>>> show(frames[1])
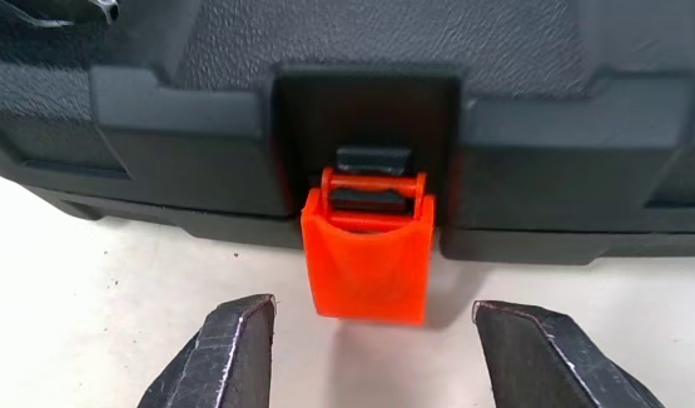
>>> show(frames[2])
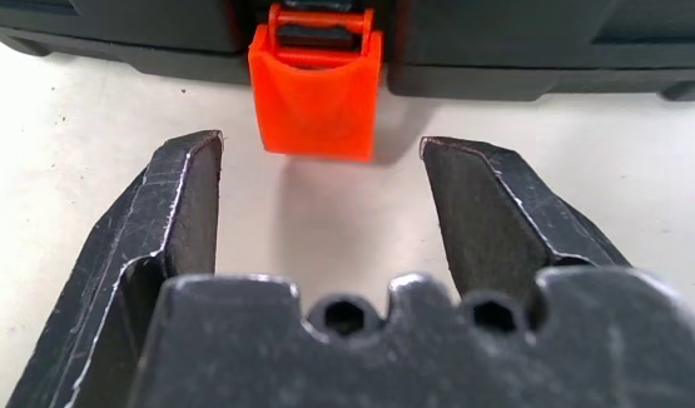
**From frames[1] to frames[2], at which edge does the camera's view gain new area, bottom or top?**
bottom

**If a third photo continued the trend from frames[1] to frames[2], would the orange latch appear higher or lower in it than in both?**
higher

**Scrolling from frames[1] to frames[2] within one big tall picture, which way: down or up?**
down

